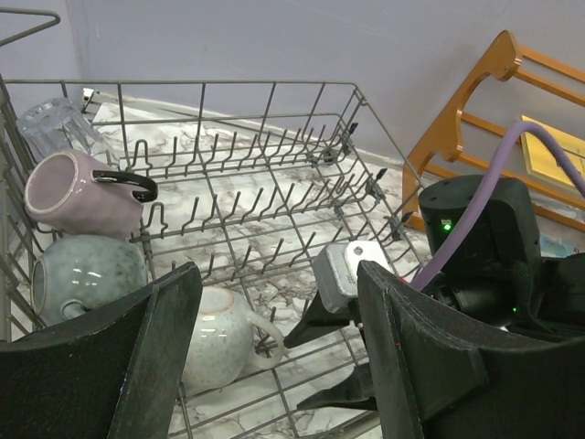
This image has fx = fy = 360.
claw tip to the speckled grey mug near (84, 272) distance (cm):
25.1
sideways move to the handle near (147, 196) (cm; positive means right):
-16.0
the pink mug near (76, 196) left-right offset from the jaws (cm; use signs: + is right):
-20.6
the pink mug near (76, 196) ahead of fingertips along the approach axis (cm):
16.5
